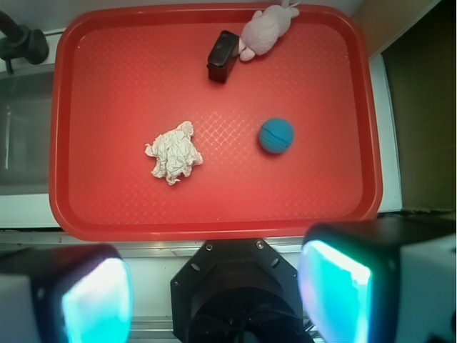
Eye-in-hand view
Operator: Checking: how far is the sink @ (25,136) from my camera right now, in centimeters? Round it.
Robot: 28 cm
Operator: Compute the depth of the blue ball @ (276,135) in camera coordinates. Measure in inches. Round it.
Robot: 10 in
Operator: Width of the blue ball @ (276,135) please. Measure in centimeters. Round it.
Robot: 4 cm
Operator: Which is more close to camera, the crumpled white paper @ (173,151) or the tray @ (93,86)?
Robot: the crumpled white paper
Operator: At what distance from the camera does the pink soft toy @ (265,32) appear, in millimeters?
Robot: 264 mm
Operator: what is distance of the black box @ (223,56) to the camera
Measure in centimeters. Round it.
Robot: 25 cm
